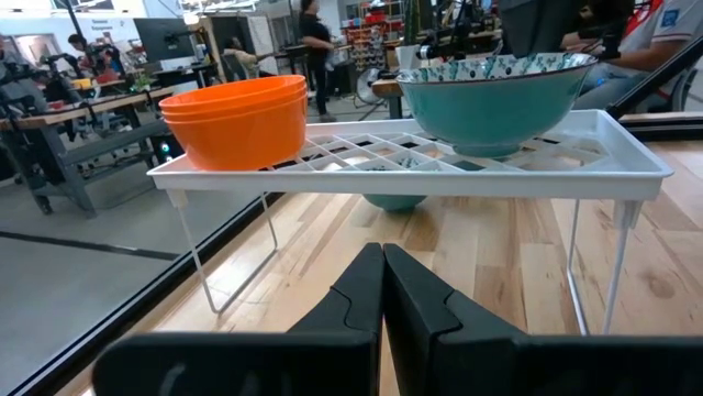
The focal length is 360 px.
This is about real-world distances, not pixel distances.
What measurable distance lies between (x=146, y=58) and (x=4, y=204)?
2.147 m

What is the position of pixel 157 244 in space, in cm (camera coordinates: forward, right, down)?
(241.1, -134.1, 29.0)

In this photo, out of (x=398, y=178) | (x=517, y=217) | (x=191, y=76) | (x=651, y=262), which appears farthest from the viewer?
(x=191, y=76)

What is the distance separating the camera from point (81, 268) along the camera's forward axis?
7.406ft

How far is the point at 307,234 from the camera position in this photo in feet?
1.551

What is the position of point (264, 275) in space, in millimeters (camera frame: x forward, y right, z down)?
(399, -101, 82)

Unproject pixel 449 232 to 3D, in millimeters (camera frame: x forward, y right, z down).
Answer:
(432, 116, 37)

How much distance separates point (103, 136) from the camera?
3.211 meters

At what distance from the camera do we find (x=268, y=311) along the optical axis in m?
0.342

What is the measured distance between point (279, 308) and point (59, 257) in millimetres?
2868

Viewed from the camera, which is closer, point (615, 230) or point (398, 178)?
point (398, 178)

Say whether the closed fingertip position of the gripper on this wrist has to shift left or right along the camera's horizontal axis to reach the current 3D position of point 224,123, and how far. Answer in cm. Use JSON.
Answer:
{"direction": "left", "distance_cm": 10.0}

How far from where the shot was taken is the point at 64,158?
282.5 cm

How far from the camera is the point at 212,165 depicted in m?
0.270

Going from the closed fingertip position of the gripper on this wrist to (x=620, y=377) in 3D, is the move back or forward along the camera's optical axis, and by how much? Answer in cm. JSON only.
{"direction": "back", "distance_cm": 7.3}

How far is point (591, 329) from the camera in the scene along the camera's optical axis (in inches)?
10.84

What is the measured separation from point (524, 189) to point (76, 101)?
3634 mm

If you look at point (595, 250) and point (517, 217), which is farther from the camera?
point (517, 217)

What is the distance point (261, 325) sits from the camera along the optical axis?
0.327 m

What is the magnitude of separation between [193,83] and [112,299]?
2444 mm

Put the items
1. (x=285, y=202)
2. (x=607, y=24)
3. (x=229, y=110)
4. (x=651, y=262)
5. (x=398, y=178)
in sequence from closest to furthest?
(x=398, y=178), (x=229, y=110), (x=607, y=24), (x=651, y=262), (x=285, y=202)

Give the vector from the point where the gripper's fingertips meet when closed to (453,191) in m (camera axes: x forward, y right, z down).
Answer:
(0.096, 0.047, -0.025)

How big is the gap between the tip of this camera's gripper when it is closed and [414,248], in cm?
31.0

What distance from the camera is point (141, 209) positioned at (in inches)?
119.59

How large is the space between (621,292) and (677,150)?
0.390m

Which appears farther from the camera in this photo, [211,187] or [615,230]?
[615,230]

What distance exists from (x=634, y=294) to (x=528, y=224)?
0.444 feet
